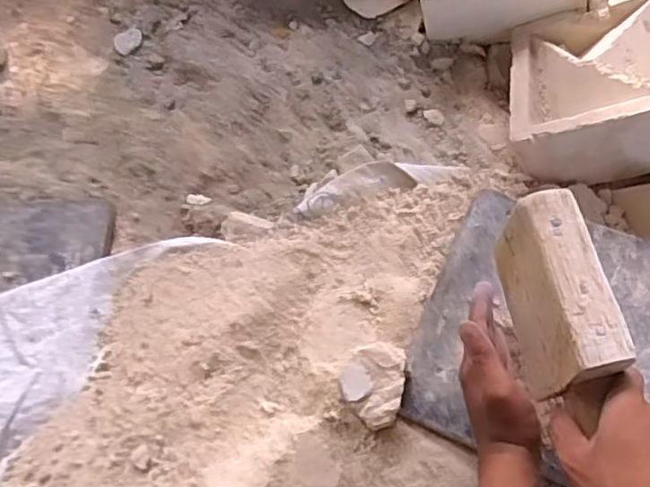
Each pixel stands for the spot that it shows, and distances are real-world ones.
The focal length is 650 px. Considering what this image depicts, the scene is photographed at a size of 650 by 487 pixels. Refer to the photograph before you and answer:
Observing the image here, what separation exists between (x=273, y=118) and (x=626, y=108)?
42.2 centimetres

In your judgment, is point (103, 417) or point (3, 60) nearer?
point (103, 417)

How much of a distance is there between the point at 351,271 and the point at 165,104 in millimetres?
357

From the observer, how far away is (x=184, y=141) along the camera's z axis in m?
0.83

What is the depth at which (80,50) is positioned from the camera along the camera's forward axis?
0.92m

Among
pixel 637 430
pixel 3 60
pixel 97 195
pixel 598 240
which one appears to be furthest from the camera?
pixel 3 60

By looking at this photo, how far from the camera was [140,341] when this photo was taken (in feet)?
2.28

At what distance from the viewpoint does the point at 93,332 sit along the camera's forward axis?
716 millimetres

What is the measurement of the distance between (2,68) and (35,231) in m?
0.28

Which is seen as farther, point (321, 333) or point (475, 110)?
point (475, 110)

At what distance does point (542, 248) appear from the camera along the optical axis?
473 millimetres

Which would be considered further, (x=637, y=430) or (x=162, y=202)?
(x=162, y=202)

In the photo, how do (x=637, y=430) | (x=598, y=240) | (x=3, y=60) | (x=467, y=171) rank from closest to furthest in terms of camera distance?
(x=637, y=430)
(x=598, y=240)
(x=467, y=171)
(x=3, y=60)

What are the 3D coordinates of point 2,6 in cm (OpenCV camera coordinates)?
(-45.3, -34.1, 98.8)

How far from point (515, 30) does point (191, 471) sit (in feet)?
1.99

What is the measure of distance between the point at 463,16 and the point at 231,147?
32.7 centimetres

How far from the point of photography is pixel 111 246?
76.9 centimetres

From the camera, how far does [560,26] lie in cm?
74.0

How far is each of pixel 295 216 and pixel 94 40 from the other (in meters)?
0.42

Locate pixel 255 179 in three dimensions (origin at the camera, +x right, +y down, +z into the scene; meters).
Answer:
(-0.079, -0.078, 0.788)

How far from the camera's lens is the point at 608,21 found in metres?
0.71

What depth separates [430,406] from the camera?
0.58 meters

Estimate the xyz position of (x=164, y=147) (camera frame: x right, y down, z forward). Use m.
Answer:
(-0.191, -0.119, 0.830)
